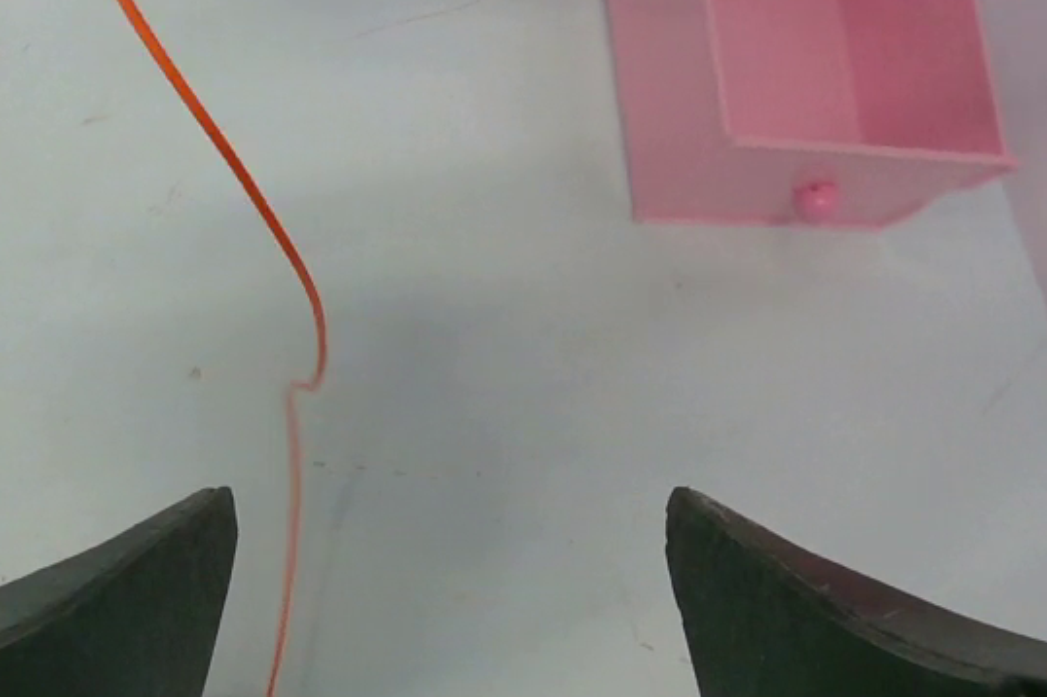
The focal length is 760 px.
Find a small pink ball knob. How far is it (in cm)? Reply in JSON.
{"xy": [820, 195], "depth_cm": 33.3}
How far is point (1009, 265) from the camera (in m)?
0.424
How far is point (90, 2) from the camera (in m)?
0.291
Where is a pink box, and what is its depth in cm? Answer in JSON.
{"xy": [806, 84], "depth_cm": 39.4}
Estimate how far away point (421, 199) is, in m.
0.321
